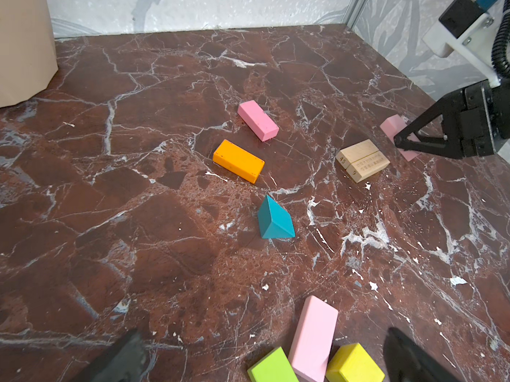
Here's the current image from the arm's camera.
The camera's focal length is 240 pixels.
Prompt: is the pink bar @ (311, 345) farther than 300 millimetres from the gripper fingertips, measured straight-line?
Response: No.

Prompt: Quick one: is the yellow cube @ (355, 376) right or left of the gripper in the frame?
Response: right

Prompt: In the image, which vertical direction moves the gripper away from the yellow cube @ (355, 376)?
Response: up

